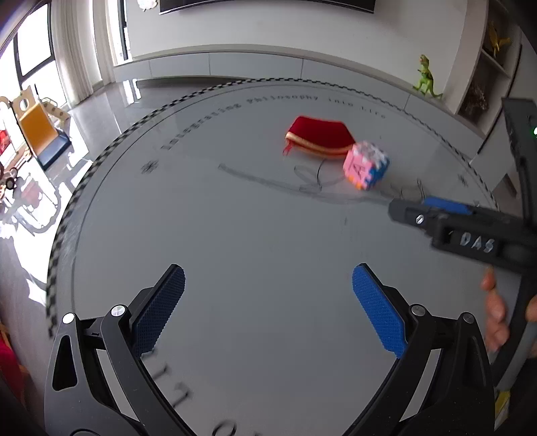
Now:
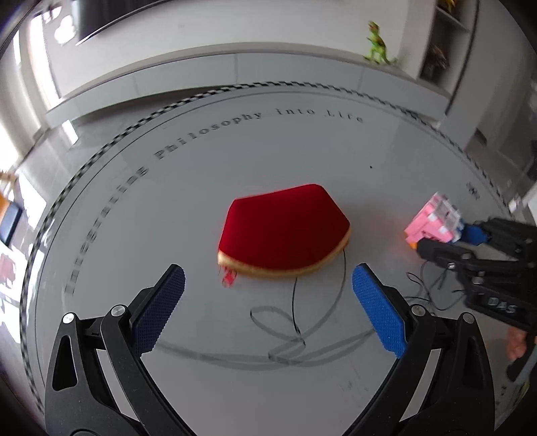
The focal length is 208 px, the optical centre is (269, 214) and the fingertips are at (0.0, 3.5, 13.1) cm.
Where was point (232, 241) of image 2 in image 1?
[297, 130]
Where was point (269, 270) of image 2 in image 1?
[317, 145]
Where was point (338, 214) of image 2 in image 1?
[352, 138]
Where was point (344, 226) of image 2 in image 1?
[354, 142]
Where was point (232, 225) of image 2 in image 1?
[297, 124]
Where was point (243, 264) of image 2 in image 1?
[302, 139]
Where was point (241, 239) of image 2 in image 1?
[303, 130]
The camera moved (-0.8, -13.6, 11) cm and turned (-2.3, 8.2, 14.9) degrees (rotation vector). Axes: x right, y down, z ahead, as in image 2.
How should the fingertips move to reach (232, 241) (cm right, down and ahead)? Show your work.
Match in image 1: (297, 130)
Lens distortion: too large to triangulate
Depth ~ 13.3 cm
Right of the camera = (x - centre x) * depth / focal length = (232 - 269) * 13.3 / 208 = -2.4 cm
Down from the camera = (y - centre y) * depth / focal length = (241 - 214) * 13.3 / 208 = 1.7 cm
Offset = (right, down, depth) - fingertips = (-2.4, 1.7, 13.3) - (0.0, 3.5, 13.1) = (-2.4, -1.8, 0.2) cm
Would closing now pinch that exact spot? maybe
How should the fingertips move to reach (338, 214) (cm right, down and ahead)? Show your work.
Match in image 1: (352, 138)
Lens distortion: too large to triangulate
Depth ~ 14.9 cm
Right of the camera ~ 5.1 cm
Down from the camera ~ 0.0 cm
Offset = (right, down, depth) - fingertips = (5.1, 0.0, 14.9) - (0.0, 3.5, 13.1) = (5.1, -3.5, 1.8) cm
Would closing now pinch that exact spot? no
